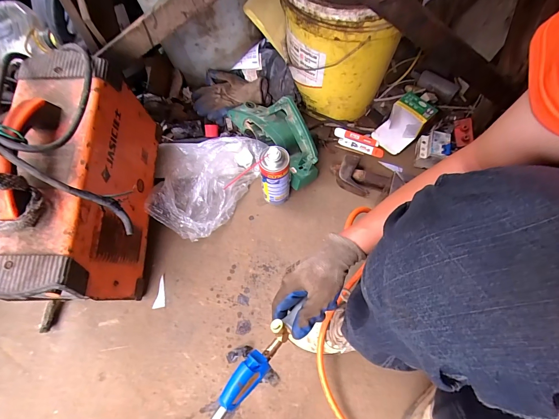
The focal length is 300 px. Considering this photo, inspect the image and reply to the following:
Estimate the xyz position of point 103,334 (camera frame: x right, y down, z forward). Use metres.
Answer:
(-0.371, 0.264, 0.625)

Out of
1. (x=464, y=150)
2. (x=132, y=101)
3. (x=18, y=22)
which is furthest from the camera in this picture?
(x=18, y=22)

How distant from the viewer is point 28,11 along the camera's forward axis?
76.4 centimetres

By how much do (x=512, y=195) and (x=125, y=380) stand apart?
27.52 inches

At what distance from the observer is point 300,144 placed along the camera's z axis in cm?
69.2

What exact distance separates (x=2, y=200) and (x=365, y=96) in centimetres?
74.6

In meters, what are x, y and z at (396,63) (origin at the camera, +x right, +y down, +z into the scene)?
(0.356, -0.446, 0.904)

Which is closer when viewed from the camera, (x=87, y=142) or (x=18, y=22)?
(x=87, y=142)

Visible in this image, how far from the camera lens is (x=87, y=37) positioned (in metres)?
0.624

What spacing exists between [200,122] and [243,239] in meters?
0.346

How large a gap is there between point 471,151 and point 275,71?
595mm

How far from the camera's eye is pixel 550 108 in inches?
10.40

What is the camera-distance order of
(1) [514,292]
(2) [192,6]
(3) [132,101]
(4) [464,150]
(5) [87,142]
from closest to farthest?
(1) [514,292], (4) [464,150], (5) [87,142], (2) [192,6], (3) [132,101]

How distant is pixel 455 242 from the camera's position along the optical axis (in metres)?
0.142

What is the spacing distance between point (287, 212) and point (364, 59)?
14.83 inches

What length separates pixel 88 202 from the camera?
469mm

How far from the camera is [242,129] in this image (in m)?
0.776

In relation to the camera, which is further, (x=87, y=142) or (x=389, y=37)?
(x=389, y=37)

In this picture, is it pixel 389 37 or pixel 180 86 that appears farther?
pixel 180 86

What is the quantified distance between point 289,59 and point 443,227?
0.717 meters

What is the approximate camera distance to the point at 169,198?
2.106ft

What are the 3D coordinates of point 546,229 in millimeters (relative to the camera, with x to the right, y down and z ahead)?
(117, 9, 130)

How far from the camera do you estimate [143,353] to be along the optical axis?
605 millimetres
